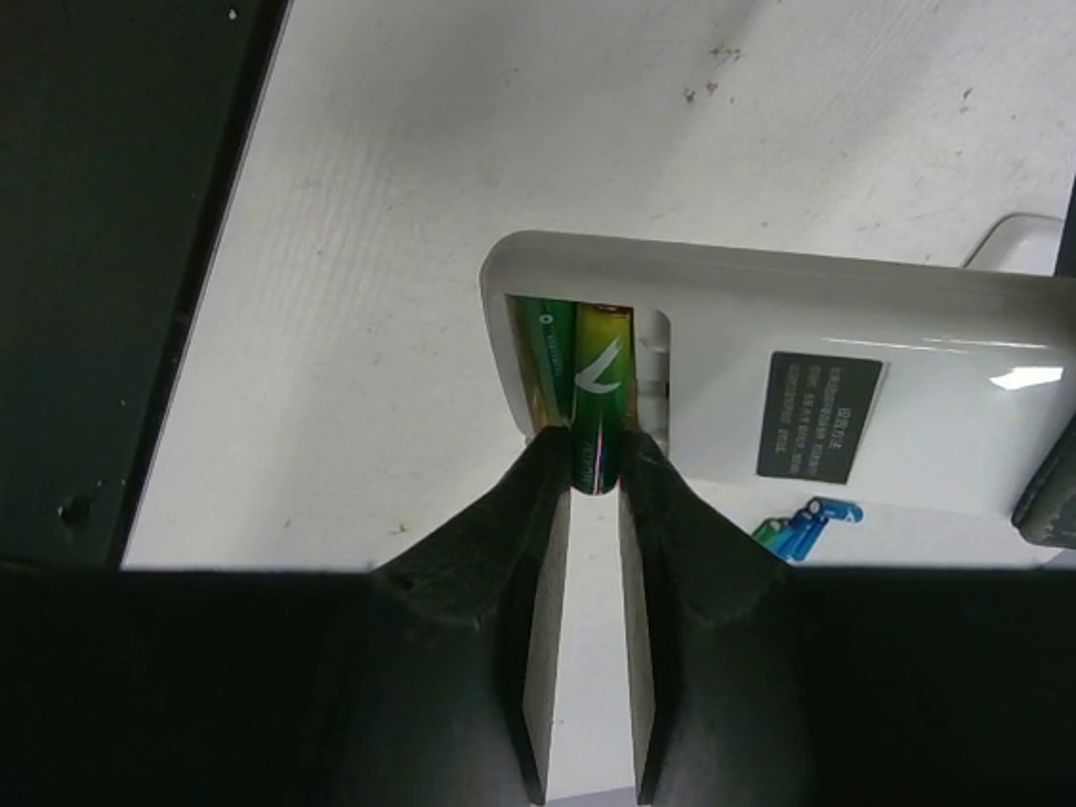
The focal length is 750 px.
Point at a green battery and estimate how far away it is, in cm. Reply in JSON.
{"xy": [603, 382], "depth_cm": 12.9}
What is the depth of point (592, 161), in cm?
23.9
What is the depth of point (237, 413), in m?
0.268
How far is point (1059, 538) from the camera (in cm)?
13.7
